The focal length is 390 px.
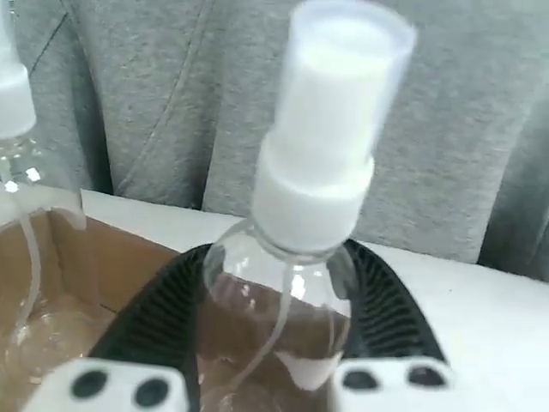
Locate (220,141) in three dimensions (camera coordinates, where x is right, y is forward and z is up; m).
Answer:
(-0.042, 0.255, 0.043)

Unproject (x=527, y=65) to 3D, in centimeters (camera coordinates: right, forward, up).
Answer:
(11.8, 18.7, 6.8)

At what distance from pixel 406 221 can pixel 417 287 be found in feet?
0.136

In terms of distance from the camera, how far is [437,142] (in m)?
0.216

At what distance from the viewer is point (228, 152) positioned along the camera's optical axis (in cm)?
25.5

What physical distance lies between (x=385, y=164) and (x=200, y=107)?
13.5 cm

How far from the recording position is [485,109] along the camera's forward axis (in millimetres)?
200

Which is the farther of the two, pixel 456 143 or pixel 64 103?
pixel 64 103

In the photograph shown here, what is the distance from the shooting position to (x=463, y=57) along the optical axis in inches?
7.59

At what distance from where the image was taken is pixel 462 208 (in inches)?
9.14

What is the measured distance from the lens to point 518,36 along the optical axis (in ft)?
0.600

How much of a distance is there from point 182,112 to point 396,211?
0.538 ft

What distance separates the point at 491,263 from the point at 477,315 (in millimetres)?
72

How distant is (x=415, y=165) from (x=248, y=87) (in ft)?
0.357

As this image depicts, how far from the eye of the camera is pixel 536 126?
0.716 feet

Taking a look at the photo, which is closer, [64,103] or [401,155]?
[401,155]

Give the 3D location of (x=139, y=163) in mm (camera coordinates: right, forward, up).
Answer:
(-113, 305, 34)

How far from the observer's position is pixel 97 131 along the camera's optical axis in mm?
339

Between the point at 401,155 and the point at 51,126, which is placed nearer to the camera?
the point at 401,155

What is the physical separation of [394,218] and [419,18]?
0.117 m

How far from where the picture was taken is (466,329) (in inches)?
8.37
